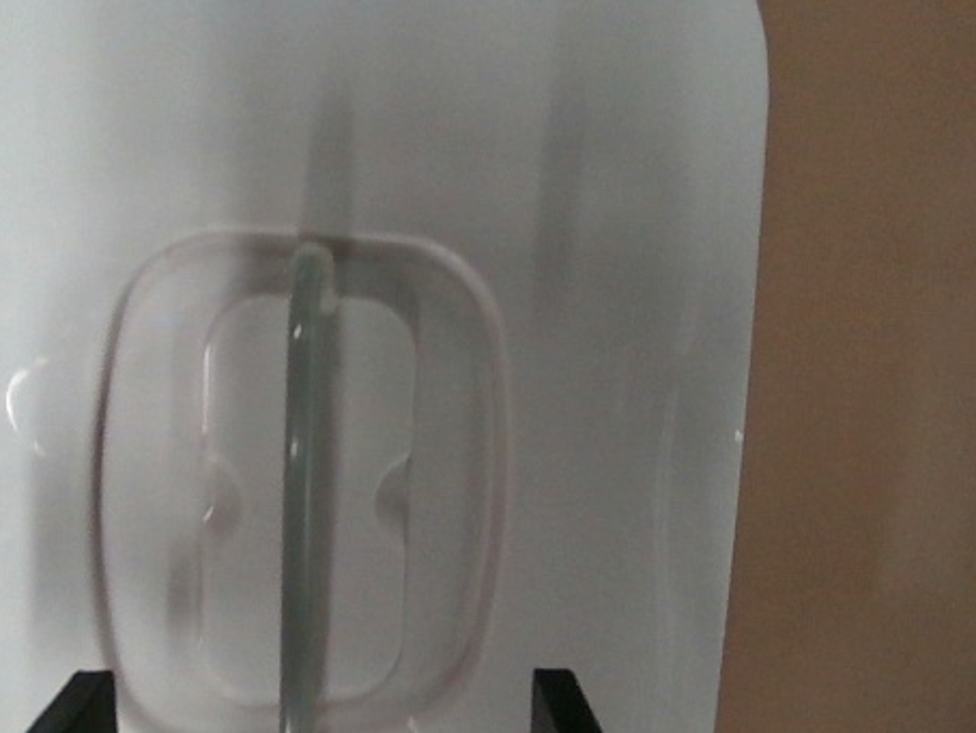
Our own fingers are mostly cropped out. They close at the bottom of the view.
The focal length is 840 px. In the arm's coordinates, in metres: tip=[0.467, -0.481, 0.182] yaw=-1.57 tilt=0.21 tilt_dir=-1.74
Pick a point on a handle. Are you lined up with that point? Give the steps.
Handle: at (302, 529)
Going straight down, the gripper lands at: (287, 578)
Offset right in the image ~ 0.004 m
Offset up in the image ~ 0.015 m
Image right, in the arm's axes = (cos(yaw), sin(yaw)) = (cos(-1.57), sin(-1.57)) = (0.001, -1.000)
Image up, in the arm's axes = (-sin(yaw), cos(yaw)) = (1.000, 0.001)
Move = offset right * image right + offset up * image up = 0.004 * (0.001, -1.000) + 0.015 * (1.000, 0.001) = (0.015, -0.004) m
Target = tip + move = (0.467, -0.481) + (0.015, -0.004) = (0.482, -0.485) m
Length of the move = sqrt(0.015**2 + (-0.004)**2) = 0.016 m
Lined up (within 0.02 m)? 0.016 < 0.02, so yes
